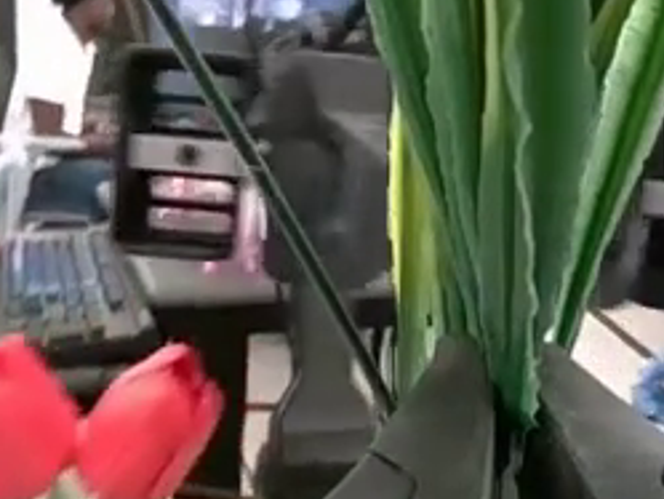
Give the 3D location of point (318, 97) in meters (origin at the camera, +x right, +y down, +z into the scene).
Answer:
(-0.003, -0.039, 0.221)

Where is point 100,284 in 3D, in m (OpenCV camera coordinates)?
(-0.263, 0.039, 1.020)

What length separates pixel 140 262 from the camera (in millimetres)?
982

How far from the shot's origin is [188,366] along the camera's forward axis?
9.50 inches

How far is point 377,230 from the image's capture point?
21.5cm

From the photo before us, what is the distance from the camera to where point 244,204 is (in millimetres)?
242

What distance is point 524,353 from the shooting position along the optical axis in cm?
10.0

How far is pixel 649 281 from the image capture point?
0.660 feet

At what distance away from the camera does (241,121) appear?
0.227 m

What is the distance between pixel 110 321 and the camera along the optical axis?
2.980ft

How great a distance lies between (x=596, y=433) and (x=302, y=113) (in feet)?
0.513

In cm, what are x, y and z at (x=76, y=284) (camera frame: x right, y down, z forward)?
(-29.1, 3.9, 102.4)

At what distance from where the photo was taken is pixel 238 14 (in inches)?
43.27
